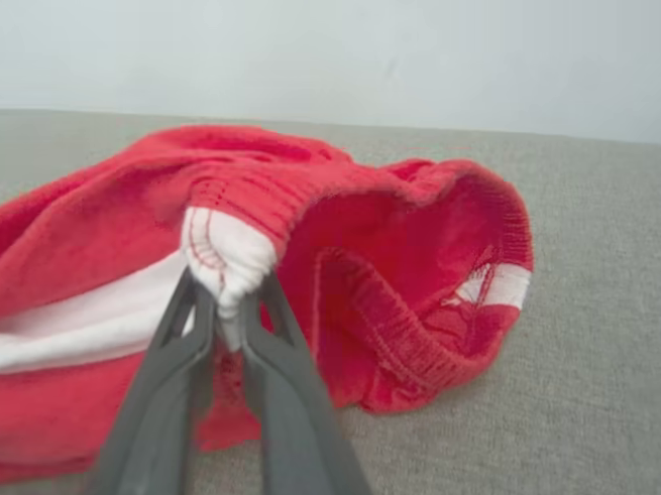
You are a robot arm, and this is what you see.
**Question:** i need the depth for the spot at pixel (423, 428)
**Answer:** I'd say 188 mm.

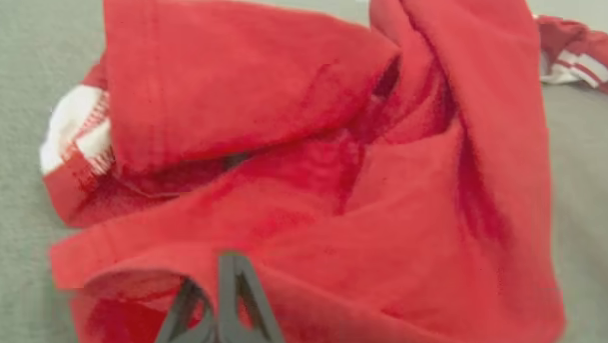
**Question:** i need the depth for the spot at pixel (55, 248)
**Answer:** I'd say 146 mm.

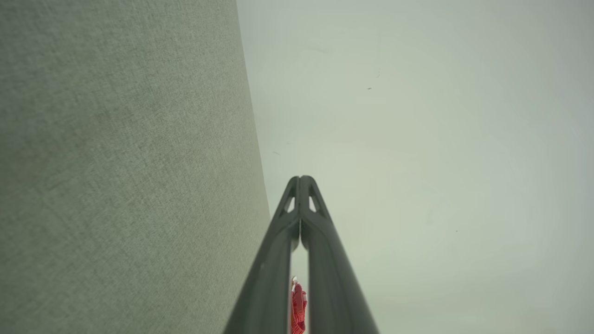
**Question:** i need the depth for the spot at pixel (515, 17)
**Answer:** I'd say 359 mm.

